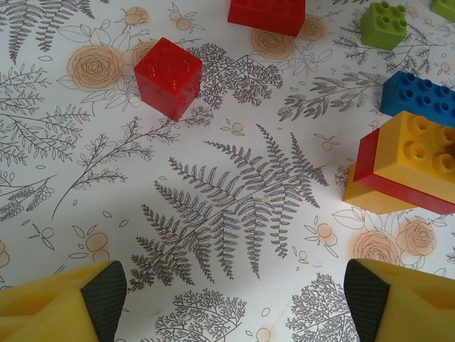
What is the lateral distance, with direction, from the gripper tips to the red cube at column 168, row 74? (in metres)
About 0.041 metres left.
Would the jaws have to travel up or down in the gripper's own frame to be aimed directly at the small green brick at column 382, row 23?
Go up.
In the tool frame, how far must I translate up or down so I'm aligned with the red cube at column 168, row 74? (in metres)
The gripper should go 0.051 metres up.
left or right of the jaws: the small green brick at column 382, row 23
I'm going with right.
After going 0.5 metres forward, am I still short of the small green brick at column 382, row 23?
nope
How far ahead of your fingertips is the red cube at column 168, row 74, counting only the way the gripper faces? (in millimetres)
Looks like 113 millimetres.
